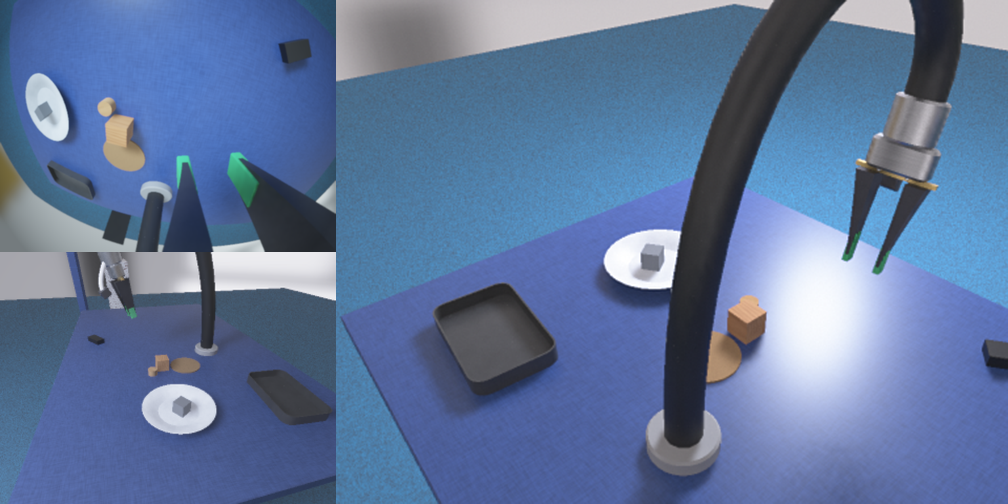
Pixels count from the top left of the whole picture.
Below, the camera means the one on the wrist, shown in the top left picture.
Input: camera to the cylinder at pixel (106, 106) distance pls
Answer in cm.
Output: Somewhere near 22.6 cm.
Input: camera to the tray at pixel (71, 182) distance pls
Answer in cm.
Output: Somewhere near 42.2 cm.
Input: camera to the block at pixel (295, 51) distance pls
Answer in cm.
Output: Somewhere near 13.8 cm.
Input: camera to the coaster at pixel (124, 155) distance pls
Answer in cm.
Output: Somewhere near 30.3 cm.
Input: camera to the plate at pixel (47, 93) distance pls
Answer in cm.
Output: Somewhere near 23.8 cm.
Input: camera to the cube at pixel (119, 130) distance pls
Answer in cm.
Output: Somewhere near 22.3 cm.
